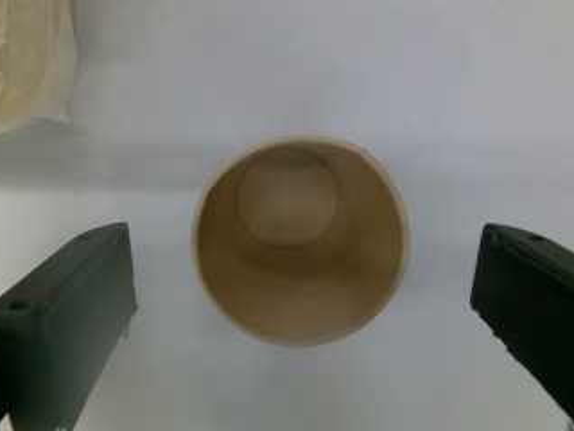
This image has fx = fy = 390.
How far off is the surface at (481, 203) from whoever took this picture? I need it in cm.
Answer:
22.3
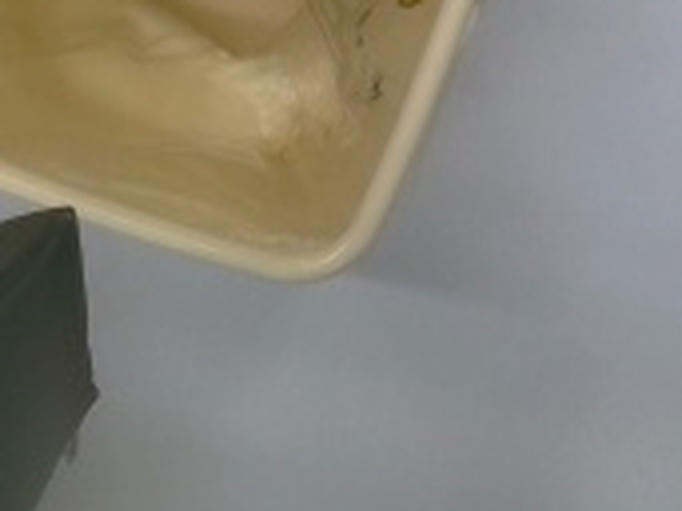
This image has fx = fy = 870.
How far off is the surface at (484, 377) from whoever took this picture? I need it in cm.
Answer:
42.9
